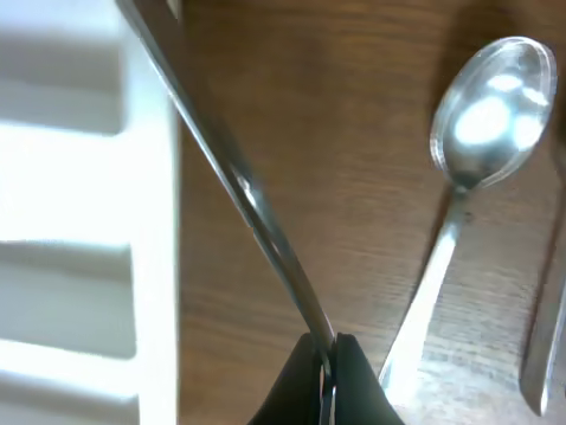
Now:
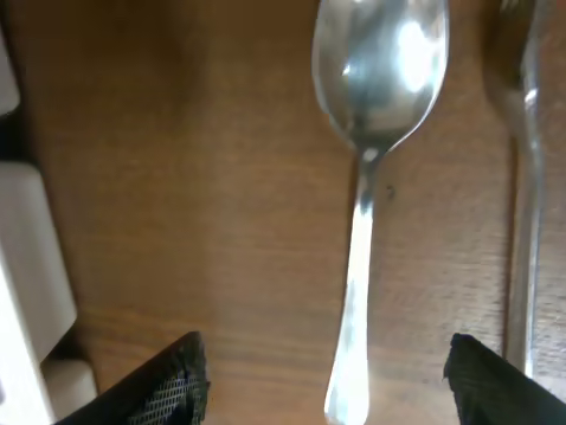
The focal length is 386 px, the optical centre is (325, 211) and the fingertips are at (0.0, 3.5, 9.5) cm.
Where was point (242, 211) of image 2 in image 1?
[345, 218]
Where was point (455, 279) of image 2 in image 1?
[501, 289]
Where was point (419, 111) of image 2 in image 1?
[510, 165]
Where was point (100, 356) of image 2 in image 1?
[186, 330]
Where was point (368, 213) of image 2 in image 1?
[448, 232]
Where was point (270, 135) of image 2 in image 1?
[381, 161]
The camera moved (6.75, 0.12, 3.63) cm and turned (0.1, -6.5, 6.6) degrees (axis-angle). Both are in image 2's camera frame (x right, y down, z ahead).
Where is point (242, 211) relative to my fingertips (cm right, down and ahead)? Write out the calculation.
In image 1: (345, 218)
Lens distortion: small
Without the rotation = (345, 218) rotated by (-0.1, 6.5, -6.6) degrees = (390, 214)
Disparity in x = 390 - 242 = 148 px
Pixels from centre = 390 - 325 = 65 px
Depth = (focal length * move right - pixels from centre * move ahead) / disparity = (386 * 6.75 - 65 * 3.63) / 148 = (2605.5 - 235.95) / 148 = 2369.55 / 148 = 16.0 cm
Right of the camera = (x - centre x) * depth / focal length = (242 - 325) * 16.0 / 386 = -3.4 cm
Down from the camera = (y - centre y) * depth / focal length = (211 - 211) * 16.0 / 386 = 0.0 cm
Offset = (right, down, depth) - fingertips = (-3.4, 0.0, 16.0) - (0.0, 3.5, 9.5) = (-3.4, -3.5, 6.5) cm
Would the fingertips close on that exact spot? no
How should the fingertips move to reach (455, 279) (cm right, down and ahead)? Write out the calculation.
In image 1: (501, 289)
Lens distortion: small
Without the rotation = (501, 289) rotated by (-0.1, 6.5, -6.6) degrees = (566, 270)
Disparity in x = 566 - 455 = 111 px
Pixels from centre = 566 - 325 = 241 px
Depth = (focal length * move right - pixels from centre * move ahead) / disparity = (386 * 6.75 - 241 * 3.63) / 111 = (2605.5 - 874.83) / 111 = 1730.67 / 111 = 15.6 cm
Right of the camera = (x - centre x) * depth / focal length = (455 - 325) * 15.6 / 386 = 5.3 cm
Down from the camera = (y - centre y) * depth / focal length = (279 - 211) * 15.6 / 386 = 2.7 cm
Offset = (right, down, depth) - fingertips = (5.3, 2.7, 15.6) - (0.0, 3.5, 9.5) = (5.3, -0.8, 6.1) cm
Would the fingertips close on that exact spot? no
